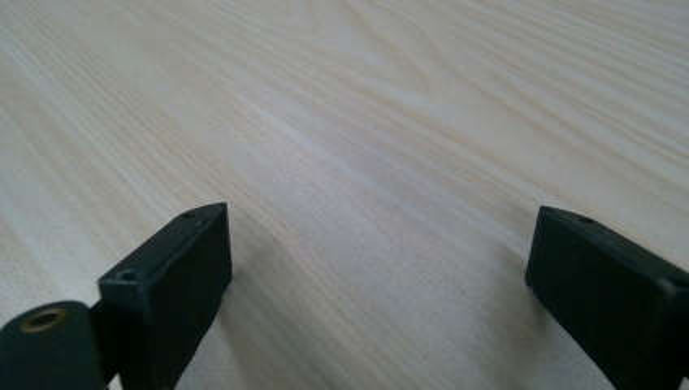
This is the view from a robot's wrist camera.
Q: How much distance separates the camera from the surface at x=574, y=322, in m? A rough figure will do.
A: 0.08 m.
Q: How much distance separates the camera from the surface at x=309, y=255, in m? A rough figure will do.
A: 0.10 m.
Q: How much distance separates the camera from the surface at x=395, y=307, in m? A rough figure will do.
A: 0.10 m.
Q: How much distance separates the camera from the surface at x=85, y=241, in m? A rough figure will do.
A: 0.11 m.
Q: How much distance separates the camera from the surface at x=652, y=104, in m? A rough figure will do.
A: 0.13 m.
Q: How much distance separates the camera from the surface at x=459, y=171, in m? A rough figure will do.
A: 0.12 m.
